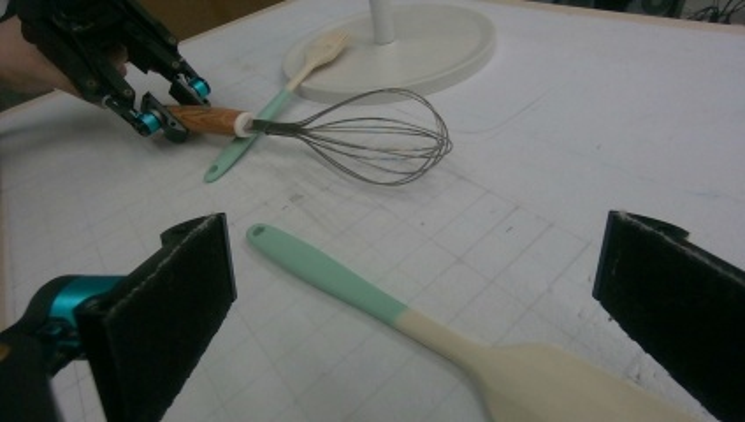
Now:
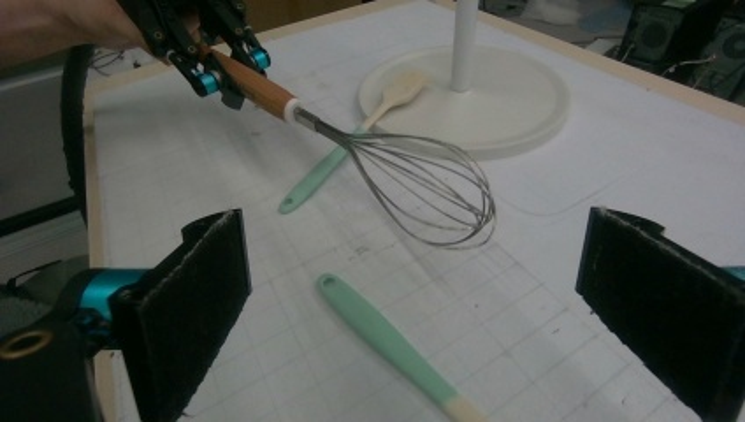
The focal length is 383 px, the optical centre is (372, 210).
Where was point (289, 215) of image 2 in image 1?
[215, 182]
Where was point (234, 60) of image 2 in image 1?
moved
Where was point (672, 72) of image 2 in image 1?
hidden
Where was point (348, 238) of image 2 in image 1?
[280, 190]
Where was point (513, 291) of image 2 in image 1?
[460, 202]
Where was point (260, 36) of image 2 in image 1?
[182, 39]
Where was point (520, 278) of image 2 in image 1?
[466, 189]
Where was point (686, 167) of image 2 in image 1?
[615, 67]
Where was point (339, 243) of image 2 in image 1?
[271, 197]
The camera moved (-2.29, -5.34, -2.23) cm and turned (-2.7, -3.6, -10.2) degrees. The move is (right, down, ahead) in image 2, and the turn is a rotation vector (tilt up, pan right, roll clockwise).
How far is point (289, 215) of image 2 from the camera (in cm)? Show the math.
In image 1: (215, 182)
Lens distortion: small
Without the rotation = (215, 182) rotated by (2.7, 3.6, 10.2) degrees = (250, 140)
Shift in y = 140 − 215 = -75 px
Pixels from centre = 140 − 210 = -70 px
Depth = (focal length × move down − pixels from centre × move ahead) ÷ shift = (383 × (-5.34) − (-70) × (-2.23)) ÷ (-75) = (-2045.22 − 156.1) ÷ (-75) = -2201.32 ÷ (-75) = 29.4 cm
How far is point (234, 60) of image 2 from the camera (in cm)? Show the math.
In image 1: it moved, so can't triangulate
Depth ≈ 29.2 cm
